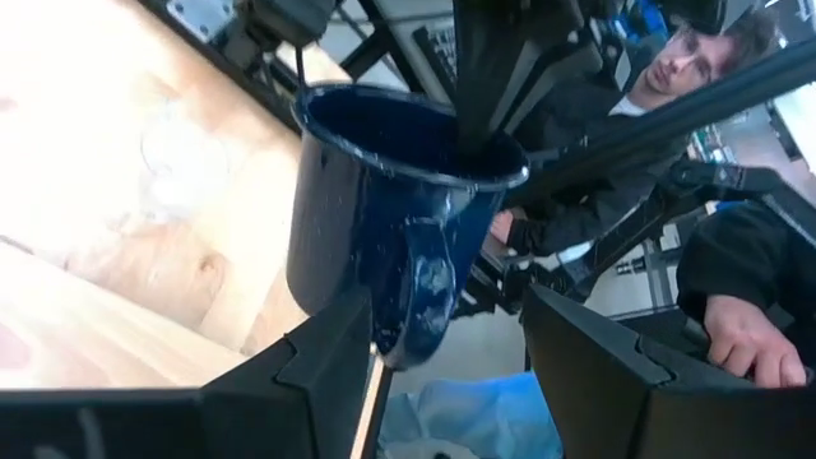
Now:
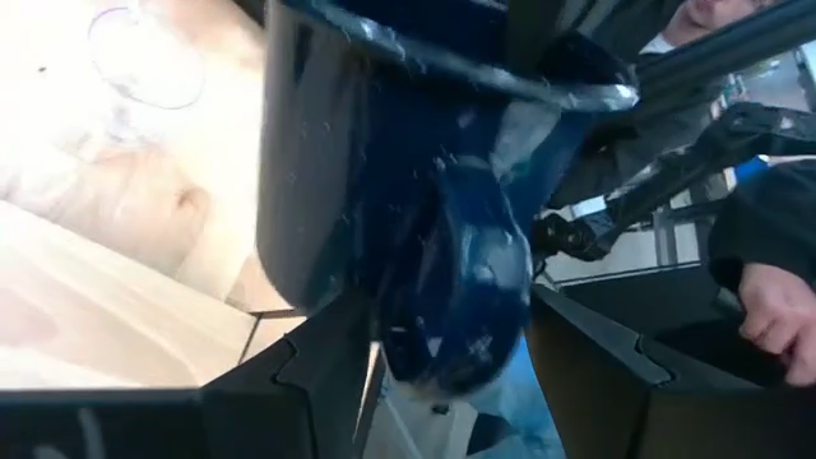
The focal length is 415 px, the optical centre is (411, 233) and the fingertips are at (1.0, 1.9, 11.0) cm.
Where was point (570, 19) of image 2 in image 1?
[497, 124]
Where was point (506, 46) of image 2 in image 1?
[456, 144]
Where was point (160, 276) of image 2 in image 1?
[186, 331]
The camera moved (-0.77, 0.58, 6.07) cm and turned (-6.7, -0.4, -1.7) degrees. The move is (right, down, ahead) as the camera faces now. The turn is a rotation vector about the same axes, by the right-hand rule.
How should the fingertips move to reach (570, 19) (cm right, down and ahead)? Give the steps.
In image 1: (497, 124)
Lens distortion: small
Without the rotation = (497, 124) rotated by (6.7, 0.4, 1.7) degrees = (507, 73)
Disparity in x = 507 - 570 = -63 px
Pixels from centre = 507 - 411 = 96 px
Depth = (focal length × move right - pixels from centre × move ahead) / disparity = (415 × (-0.77) - 96 × 6.07) / (-63) = (-319.55 - 582.72) / (-63) = -902.27 / (-63) = 14.3 cm
Right of the camera ≈ 5.6 cm
Down from the camera ≈ -7.5 cm
Offset = (right, down, depth) - fingertips = (5.6, -7.5, 14.3) - (1.0, 1.9, 11.0) = (4.6, -9.4, 3.3) cm
Is that point where the fingertips would close? no
